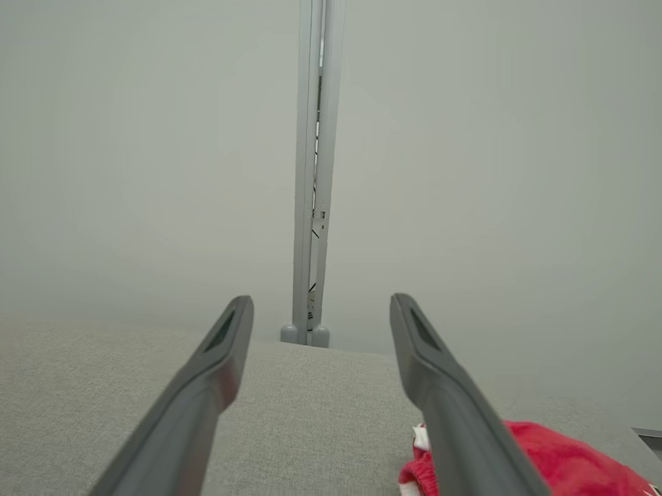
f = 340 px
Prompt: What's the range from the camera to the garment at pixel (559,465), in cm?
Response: 22.7

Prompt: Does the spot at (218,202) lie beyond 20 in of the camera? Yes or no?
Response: yes

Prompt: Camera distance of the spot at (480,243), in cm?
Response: 68.9

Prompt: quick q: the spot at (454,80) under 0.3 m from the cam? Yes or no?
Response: no

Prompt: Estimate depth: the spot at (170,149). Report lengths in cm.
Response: 67.4

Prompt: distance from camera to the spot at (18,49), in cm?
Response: 62.6

